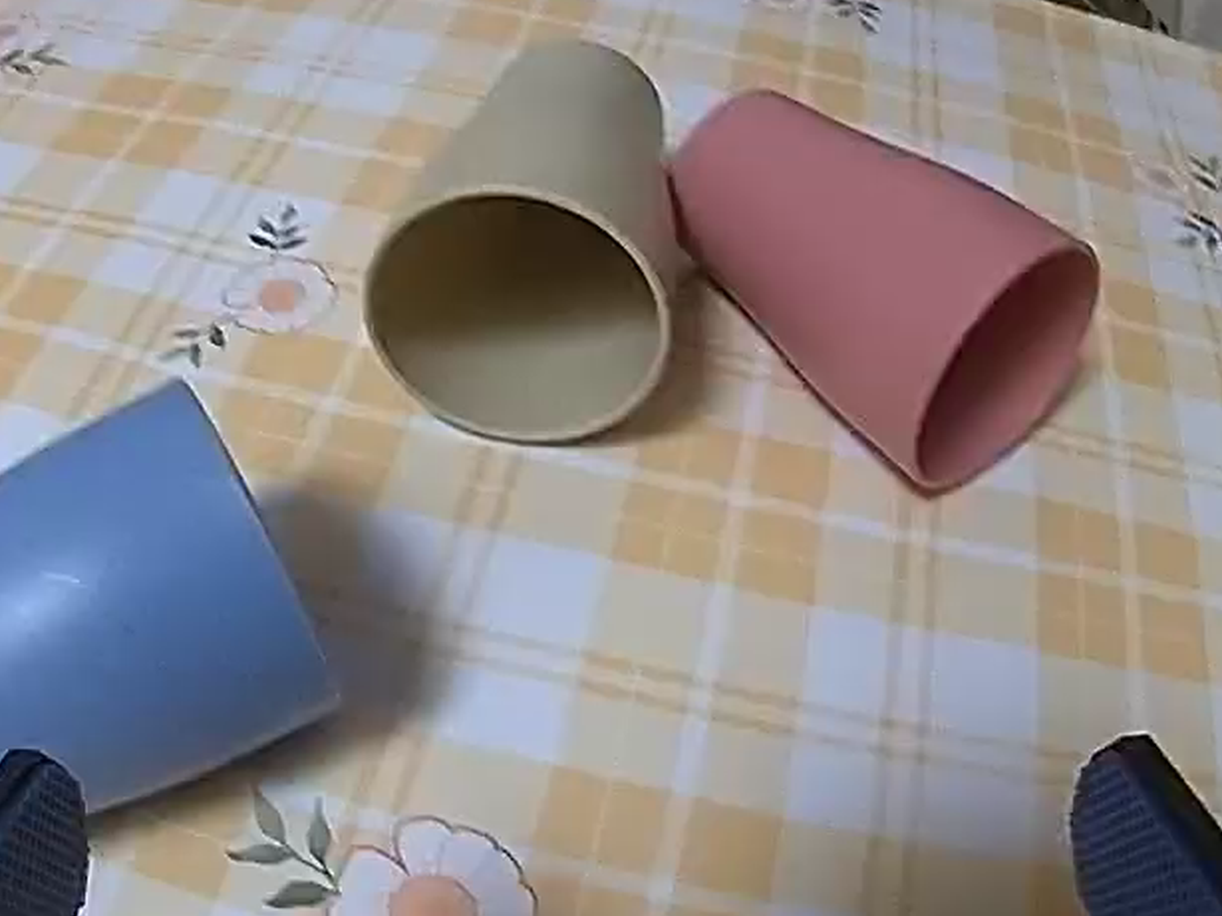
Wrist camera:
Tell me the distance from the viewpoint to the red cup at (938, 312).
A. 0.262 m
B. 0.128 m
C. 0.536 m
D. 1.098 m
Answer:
A
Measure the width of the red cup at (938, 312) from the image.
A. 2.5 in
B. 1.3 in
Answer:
A
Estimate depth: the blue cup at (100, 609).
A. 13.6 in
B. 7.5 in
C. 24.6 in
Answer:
B
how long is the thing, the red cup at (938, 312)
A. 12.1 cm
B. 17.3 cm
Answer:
A
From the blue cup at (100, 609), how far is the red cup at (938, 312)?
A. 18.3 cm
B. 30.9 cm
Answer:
A
